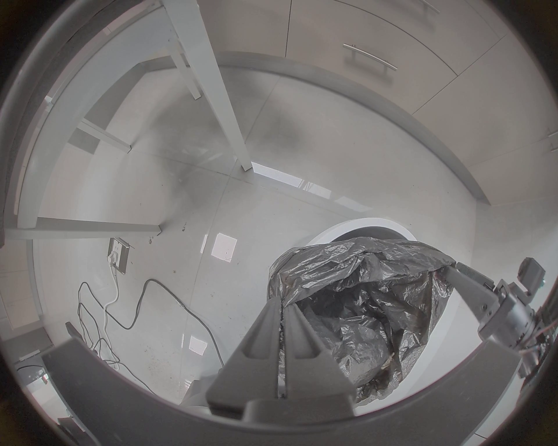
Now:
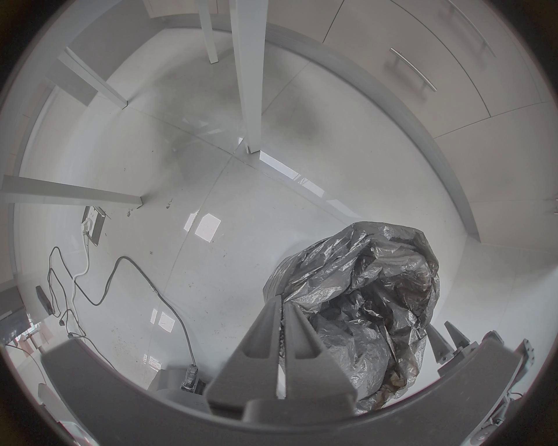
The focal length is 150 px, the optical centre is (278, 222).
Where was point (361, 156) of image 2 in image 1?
[345, 151]
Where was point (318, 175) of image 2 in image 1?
[308, 177]
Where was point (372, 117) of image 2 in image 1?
[349, 112]
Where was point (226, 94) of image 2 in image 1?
[214, 125]
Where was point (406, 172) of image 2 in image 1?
[394, 154]
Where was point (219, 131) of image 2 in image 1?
[215, 158]
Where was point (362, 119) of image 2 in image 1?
[339, 116]
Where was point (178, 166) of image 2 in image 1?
[187, 194]
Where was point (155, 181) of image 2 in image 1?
[169, 209]
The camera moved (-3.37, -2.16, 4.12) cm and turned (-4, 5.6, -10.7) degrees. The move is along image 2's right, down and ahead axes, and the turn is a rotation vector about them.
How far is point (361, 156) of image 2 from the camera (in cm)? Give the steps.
Same point in image 1: (345, 151)
Lens distortion: too large to triangulate
Estimated depth ≈ 38.7 cm
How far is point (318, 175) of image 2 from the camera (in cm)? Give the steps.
Same point in image 1: (308, 177)
Lens distortion: small
Corrected for the turn = (308, 177) rotated by (4, -5.6, 10.7) degrees = (302, 171)
Parallax in x = 302 − 318 = -16 px
Pixels from centre = 302 − 278 = 24 px
Depth = (focal length × move right − pixels from centre × move ahead) ÷ parallax = (150 × (-3.37) − 24 × 4.12) ÷ (-16) = (-505.5 − 98.88) ÷ (-16) = -604.38 ÷ (-16) = 37.8 cm
